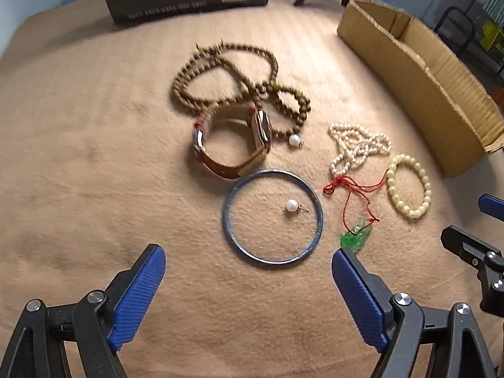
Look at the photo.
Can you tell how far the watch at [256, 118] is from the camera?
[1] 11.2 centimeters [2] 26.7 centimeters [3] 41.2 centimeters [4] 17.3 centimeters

[4]

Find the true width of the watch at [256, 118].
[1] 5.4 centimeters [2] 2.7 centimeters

[1]

